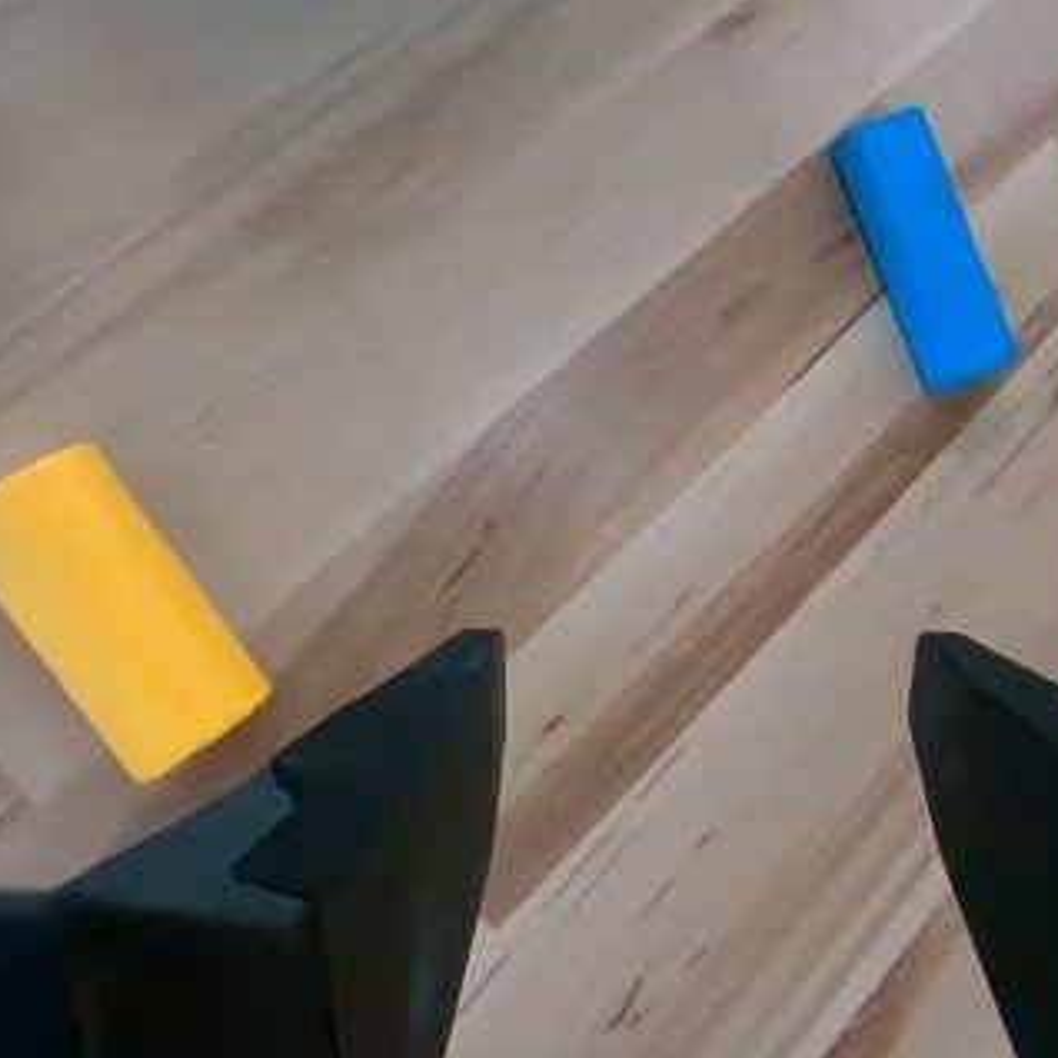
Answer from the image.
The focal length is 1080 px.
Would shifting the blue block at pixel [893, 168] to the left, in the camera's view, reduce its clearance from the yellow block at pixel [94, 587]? yes
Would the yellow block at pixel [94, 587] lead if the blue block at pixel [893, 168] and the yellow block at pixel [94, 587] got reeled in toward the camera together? yes
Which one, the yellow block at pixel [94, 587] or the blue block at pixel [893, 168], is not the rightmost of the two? the yellow block
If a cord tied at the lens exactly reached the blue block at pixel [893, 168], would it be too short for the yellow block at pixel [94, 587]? no
